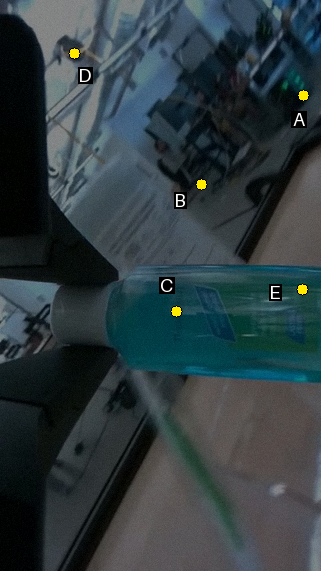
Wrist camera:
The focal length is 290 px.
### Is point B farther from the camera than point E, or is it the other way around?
Point B.

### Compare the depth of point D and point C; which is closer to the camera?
Point C.

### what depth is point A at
3.97 m.

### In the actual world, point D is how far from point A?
3.32 m.

